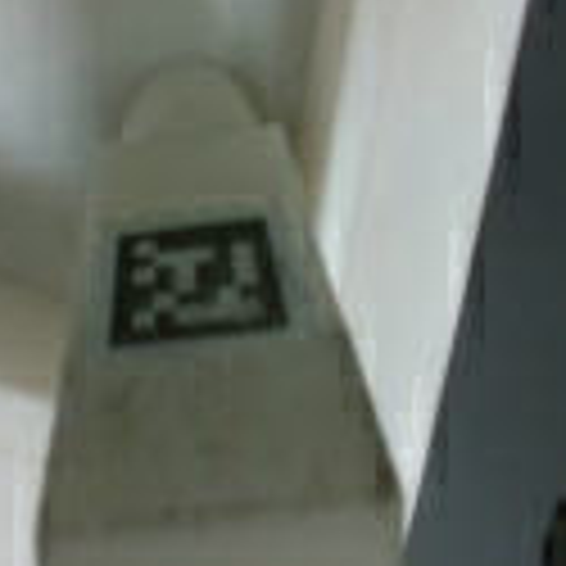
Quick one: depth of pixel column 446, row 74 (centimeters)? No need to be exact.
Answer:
12 cm
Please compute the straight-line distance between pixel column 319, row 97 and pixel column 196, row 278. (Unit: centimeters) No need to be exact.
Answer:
5 cm
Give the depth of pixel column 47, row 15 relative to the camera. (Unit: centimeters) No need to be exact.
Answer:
13 cm
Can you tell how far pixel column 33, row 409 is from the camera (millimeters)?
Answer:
122 mm
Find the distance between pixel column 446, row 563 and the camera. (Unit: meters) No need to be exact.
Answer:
0.18 m
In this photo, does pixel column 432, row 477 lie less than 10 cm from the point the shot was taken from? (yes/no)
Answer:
no
